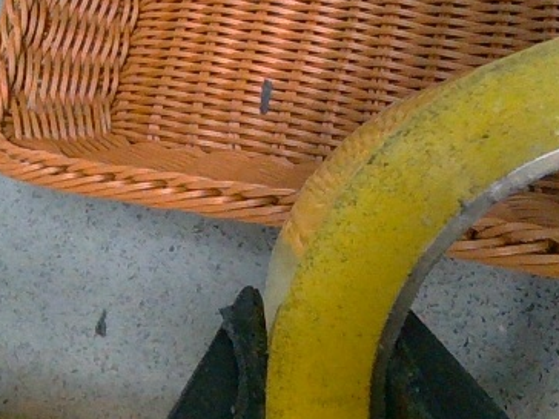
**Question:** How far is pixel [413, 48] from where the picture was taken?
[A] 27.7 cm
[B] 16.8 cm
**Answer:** [A]

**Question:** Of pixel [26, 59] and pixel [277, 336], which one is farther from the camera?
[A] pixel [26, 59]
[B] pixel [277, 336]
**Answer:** [A]

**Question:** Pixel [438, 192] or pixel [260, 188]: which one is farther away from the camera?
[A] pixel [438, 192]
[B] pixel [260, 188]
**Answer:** [B]

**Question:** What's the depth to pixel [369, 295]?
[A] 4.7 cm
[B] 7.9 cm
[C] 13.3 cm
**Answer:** [B]

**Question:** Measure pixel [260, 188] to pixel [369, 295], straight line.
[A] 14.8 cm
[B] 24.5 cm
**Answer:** [A]

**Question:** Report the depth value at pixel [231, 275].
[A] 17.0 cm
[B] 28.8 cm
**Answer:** [B]

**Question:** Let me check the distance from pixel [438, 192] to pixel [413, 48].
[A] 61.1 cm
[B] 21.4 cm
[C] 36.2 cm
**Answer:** [B]

